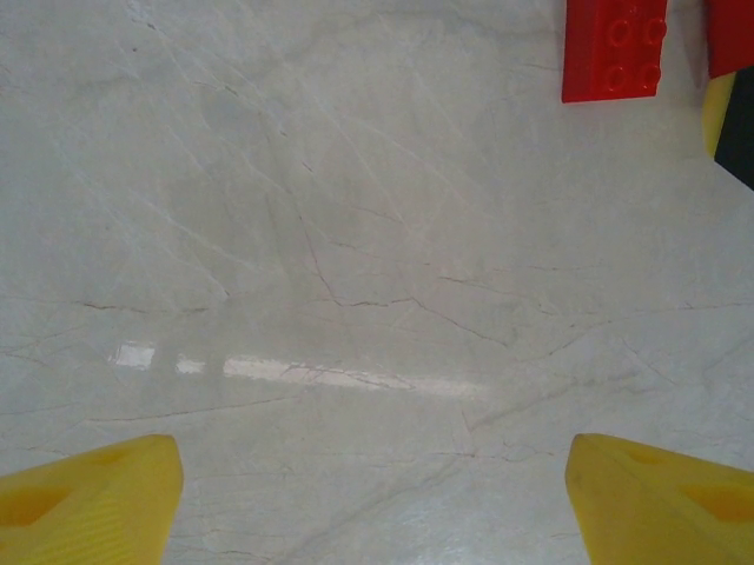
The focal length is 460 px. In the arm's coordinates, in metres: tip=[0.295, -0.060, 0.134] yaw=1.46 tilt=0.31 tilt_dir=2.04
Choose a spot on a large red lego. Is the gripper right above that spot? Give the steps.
Large red lego: at (614, 35)
Where the gripper would land: (302, 291)
Offset right in the image ≈ 0.121 m
Offset up in the image ≈ 0.101 m
Image right, in the arm's axes = (cos(yaw), sin(yaw)) = (cos(1.46), sin(1.46)) = (0.111, 0.994)
Image up, in the arm's axes = (-sin(yaw), cos(yaw)) = (-0.994, 0.111)
Move = offset right × image right + offset up × image up = 0.121 × (0.111, 0.994) + 0.101 × (-0.994, 0.111) = (-0.087, 0.131) m
Goal = tip + move = (0.295, -0.060) + (-0.087, 0.131) = (0.208, 0.071) m
Distance to move = √((-0.087)² + 0.131²) = 0.157 m
Lined up (within 0.02 m)? 0.157 ≥ 0.02, so no
